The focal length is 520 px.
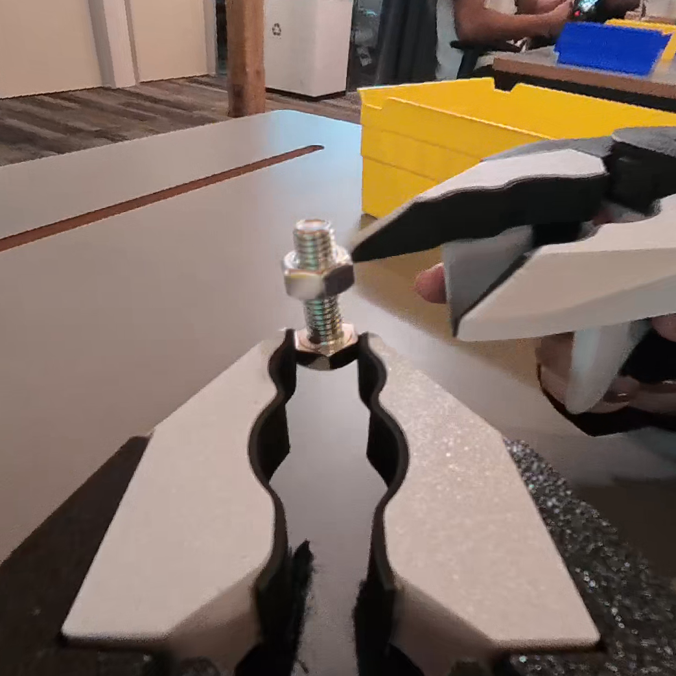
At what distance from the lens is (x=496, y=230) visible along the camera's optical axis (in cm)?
17.2

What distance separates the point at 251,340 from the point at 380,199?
9.17 inches

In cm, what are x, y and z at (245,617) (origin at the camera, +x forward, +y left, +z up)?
(6.5, 1.2, -3.8)

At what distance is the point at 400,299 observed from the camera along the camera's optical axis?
14.70 inches

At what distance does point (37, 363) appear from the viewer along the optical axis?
275 mm

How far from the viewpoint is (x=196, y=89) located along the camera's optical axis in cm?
456.7

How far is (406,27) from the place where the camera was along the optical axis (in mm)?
2126

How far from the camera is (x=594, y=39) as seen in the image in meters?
1.711

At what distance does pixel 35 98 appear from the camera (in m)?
3.740

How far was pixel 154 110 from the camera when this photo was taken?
378.6 cm

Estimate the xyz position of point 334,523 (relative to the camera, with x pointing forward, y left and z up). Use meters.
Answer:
(0.205, 0.002, -0.077)

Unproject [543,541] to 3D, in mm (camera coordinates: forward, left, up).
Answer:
(74, -30, -30)

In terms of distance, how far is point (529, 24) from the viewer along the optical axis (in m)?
2.046

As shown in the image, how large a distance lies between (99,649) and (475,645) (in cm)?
4.5
